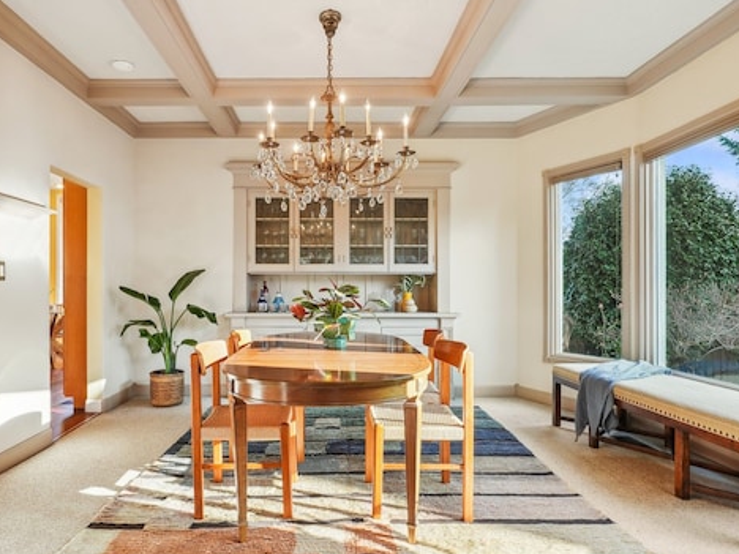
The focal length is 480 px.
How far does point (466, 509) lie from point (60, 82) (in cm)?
376

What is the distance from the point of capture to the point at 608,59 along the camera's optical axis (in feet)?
11.9

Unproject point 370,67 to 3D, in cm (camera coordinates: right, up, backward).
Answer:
(-1, 150, -356)

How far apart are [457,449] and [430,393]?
0.68 m

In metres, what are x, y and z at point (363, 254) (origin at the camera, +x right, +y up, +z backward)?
(-0.07, 0.21, -4.81)

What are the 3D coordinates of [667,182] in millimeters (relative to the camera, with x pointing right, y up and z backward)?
(2206, 699, -3925)

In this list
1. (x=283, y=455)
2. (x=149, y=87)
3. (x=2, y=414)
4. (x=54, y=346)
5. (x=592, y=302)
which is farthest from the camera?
(x=54, y=346)

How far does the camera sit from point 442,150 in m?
4.99

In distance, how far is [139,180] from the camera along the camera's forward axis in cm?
467

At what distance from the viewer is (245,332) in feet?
9.48

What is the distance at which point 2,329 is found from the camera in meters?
2.61

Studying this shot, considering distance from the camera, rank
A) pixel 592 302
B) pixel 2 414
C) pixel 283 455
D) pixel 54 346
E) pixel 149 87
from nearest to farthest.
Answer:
pixel 283 455 → pixel 2 414 → pixel 149 87 → pixel 592 302 → pixel 54 346

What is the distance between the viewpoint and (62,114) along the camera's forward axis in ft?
11.0

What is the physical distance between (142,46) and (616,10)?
288 centimetres

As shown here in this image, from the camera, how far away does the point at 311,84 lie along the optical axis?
371 centimetres

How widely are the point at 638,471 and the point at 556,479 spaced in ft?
1.95

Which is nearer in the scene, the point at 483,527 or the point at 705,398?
the point at 483,527

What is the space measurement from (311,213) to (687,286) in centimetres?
311

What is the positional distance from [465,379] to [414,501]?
22.5 inches

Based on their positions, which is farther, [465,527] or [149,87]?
[149,87]

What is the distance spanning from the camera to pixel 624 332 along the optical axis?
13.3 ft

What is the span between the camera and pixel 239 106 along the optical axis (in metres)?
3.89
